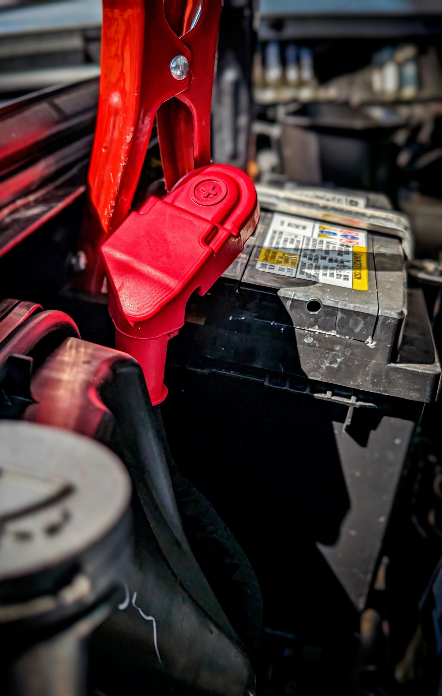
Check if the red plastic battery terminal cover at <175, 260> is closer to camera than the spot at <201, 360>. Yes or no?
Yes.
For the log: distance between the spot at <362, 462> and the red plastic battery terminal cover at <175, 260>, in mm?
approx 155 millimetres
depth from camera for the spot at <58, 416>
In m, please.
0.270 metres or so.
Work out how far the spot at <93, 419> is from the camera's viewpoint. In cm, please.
The spot at <93, 419> sits about 27.0 centimetres away.
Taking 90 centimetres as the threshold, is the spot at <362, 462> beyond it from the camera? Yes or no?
No.
